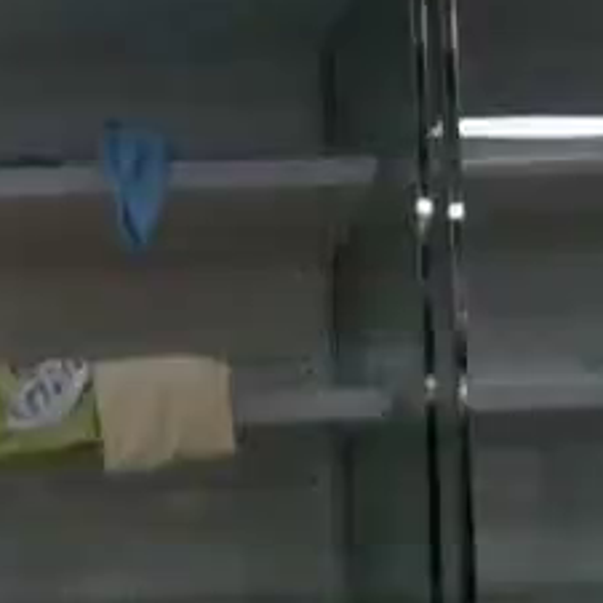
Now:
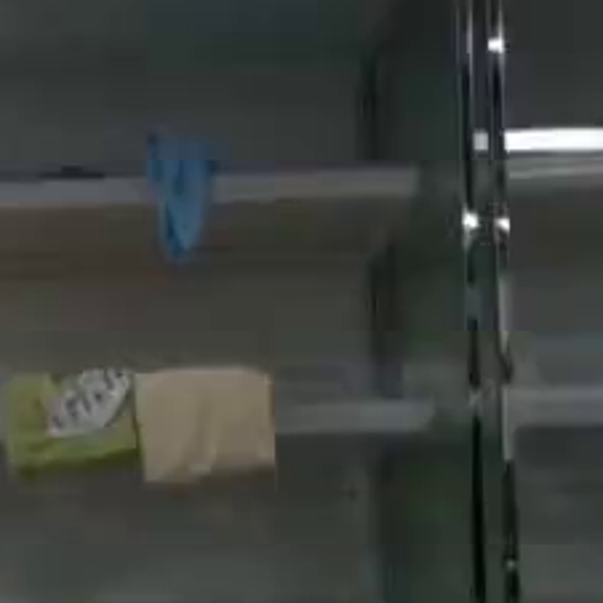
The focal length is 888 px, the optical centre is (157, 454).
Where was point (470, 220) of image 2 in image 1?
[425, 208]
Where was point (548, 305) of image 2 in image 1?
[506, 292]
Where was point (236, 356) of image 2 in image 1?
[198, 345]
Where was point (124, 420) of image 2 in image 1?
[83, 411]
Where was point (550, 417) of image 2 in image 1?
[506, 404]
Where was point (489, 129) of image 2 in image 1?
[443, 118]
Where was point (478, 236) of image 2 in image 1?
[433, 224]
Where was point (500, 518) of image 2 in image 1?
[456, 505]
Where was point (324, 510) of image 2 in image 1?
[287, 499]
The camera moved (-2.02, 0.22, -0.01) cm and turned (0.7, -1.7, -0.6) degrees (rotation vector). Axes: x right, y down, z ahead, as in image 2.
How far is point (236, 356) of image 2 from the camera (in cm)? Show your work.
In image 1: (198, 345)
Lens distortion: small
With the camera's turn undone = (198, 345) rotated by (-0.7, 1.7, 0.6) degrees = (225, 356)
Parallax in x = 225 − 236 = -11 px
Pixels from centre = 225 − 157 = 68 px
Depth = (focal length × move right − pixels from centre × move ahead) ÷ parallax = (888 × (-2.02) − 68 × (-0.01)) ÷ (-11) = (-1793.76 − (-0.68)) ÷ (-11) = -1793.08 ÷ (-11) = 163.0 cm
